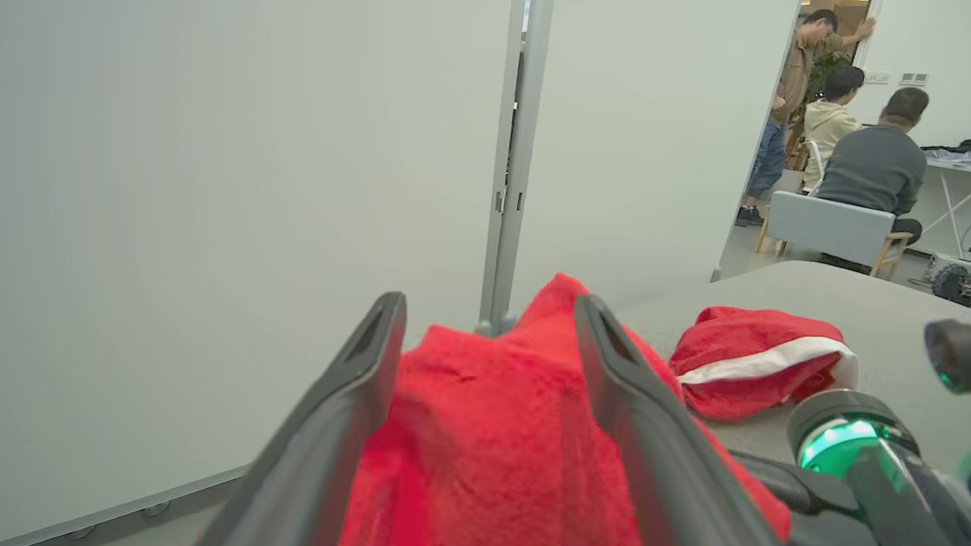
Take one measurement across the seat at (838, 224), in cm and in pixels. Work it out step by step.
Physical span ≈ 29.7 cm
Edge pixels: (833, 255), (843, 203)
Span in the image = √((843 − 833)² + (255 − 203)²) = 53 px
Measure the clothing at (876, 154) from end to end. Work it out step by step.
Physical span ≈ 42.8 cm
Edge pixels: (864, 207), (883, 125)
Span in the image = √((883 − 864)² + (207 − 125)²) = 84 px
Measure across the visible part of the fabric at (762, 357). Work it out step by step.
Physical span ≈ 10.2 cm
Edge pixels: (749, 311), (776, 404)
Span in the image = √((776 − 749)² + (404 − 311)²) = 97 px
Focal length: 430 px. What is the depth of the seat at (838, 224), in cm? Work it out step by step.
Depth = focal length × physical span ÷ span in the image = 430 × 29.7 ÷ 53 = 241.0 cm
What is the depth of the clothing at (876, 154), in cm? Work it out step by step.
Depth = focal length × physical span ÷ span in the image = 430 × 42.8 ÷ 84 = 219.1 cm
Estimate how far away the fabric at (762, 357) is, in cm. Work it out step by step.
Depth = focal length × physical span ÷ span in the image = 430 × 10.2 ÷ 97 = 45.2 cm
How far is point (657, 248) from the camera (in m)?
1.148
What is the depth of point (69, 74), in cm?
38.5
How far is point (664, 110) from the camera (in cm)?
95.1
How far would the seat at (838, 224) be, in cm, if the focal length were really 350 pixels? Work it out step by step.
Depth = focal length × physical span ÷ span in the image = 350 × 29.7 ÷ 53 = 196.1 cm
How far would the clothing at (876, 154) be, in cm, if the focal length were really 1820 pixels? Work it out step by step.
Depth = focal length × physical span ÷ span in the image = 1820 × 42.8 ÷ 84 = 927.3 cm
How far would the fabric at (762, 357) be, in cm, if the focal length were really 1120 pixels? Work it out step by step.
Depth = focal length × physical span ÷ span in the image = 1120 × 10.2 ÷ 97 = 117.8 cm
